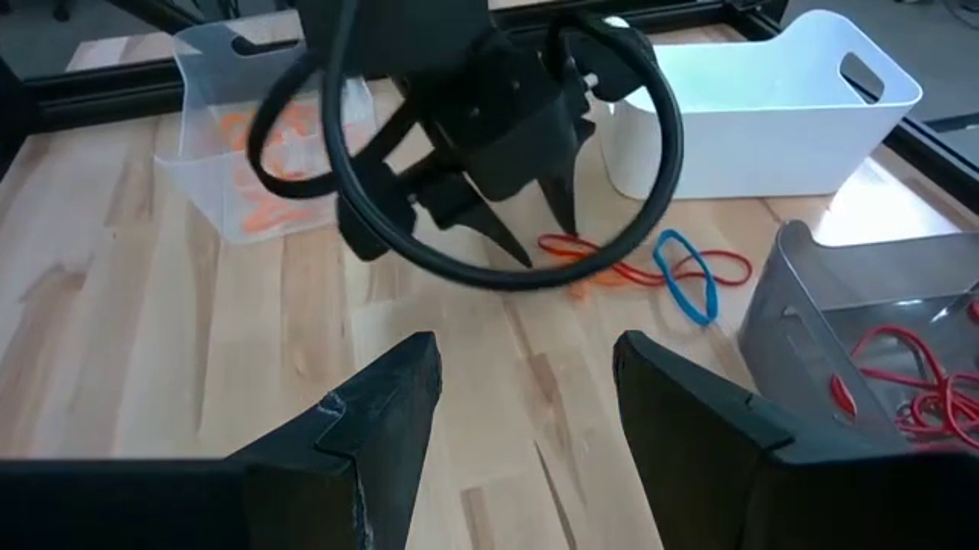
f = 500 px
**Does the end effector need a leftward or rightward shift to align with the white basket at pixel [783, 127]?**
right

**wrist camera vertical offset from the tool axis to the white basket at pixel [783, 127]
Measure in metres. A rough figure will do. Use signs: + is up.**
0.03

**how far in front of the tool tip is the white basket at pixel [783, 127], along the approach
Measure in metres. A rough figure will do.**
0.24

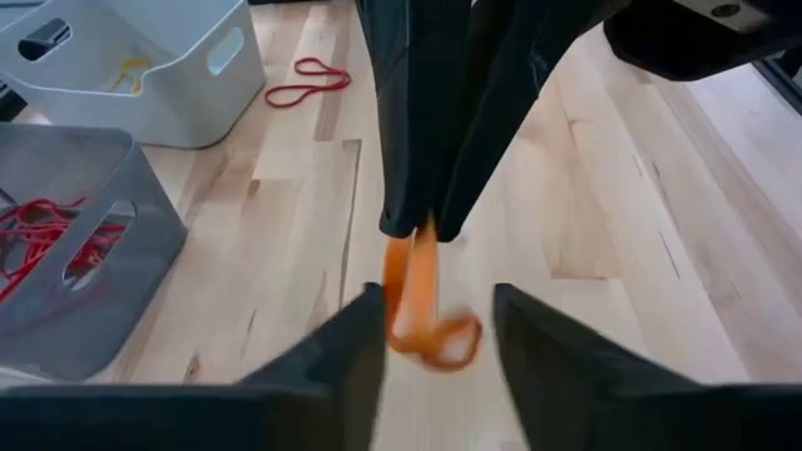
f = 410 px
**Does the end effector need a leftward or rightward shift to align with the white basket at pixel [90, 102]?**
left

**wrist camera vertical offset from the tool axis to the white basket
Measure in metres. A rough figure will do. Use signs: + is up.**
0.04

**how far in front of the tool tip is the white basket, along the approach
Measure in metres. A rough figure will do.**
0.25

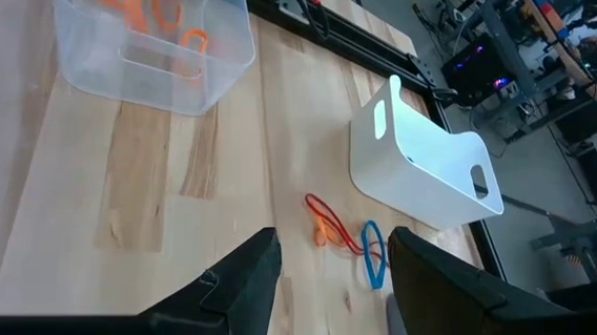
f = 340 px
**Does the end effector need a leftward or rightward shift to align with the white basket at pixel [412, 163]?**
right

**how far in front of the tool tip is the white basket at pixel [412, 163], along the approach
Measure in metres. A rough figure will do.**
0.24

